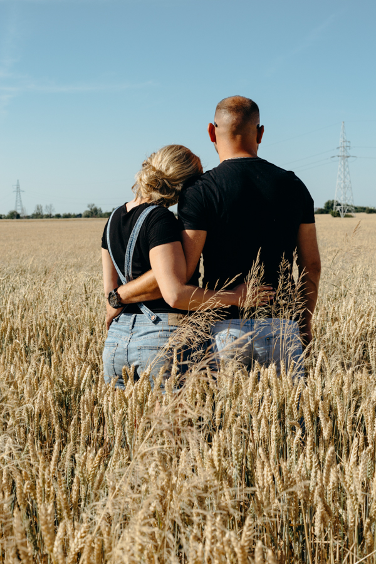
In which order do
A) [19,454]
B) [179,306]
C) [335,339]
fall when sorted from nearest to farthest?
1. [19,454]
2. [179,306]
3. [335,339]

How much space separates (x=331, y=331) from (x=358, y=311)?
2.12 feet

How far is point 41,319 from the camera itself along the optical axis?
3.72m

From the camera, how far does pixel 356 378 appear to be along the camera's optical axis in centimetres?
217

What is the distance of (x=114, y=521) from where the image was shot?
3.03 ft

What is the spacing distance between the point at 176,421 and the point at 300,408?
0.51 metres

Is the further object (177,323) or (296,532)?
(177,323)

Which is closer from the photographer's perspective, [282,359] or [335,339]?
[282,359]

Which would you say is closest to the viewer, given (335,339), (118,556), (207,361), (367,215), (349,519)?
(118,556)

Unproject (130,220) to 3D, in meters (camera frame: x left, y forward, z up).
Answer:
(0.30, 2.08, 0.31)

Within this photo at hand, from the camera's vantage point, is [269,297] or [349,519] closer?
[349,519]

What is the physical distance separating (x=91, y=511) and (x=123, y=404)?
0.43 metres

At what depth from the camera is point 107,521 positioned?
4.13 feet

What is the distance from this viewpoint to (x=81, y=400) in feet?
5.45

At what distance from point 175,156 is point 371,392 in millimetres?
1501

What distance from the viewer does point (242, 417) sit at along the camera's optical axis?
5.81 ft

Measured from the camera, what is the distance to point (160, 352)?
184cm

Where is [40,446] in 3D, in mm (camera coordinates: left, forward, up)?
(643, 1774, -716)

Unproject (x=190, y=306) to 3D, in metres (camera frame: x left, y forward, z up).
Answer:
(-0.01, 2.01, -0.12)

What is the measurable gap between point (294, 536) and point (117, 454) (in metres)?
0.61

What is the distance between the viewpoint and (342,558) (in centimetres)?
118

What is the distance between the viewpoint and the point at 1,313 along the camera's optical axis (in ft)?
13.8

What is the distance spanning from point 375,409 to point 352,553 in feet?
3.07
